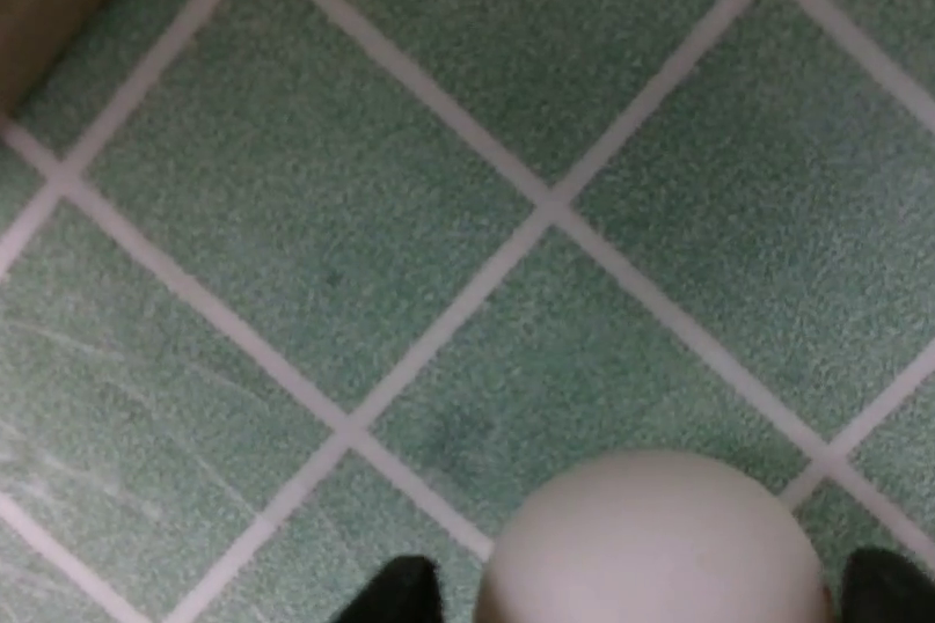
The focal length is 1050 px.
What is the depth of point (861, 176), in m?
0.13
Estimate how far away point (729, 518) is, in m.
0.11
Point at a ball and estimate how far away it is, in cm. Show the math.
Position in the image: (656, 616)
Edge pixels: (476, 604), (830, 604)
Size in the image = 830 - 476 = 354 px
Actual size ~ 3.8 cm
Distance from the camera = focal length * actual size / size in the image = 1050 * 3.8 / 354 = 11.3 cm
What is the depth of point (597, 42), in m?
0.13
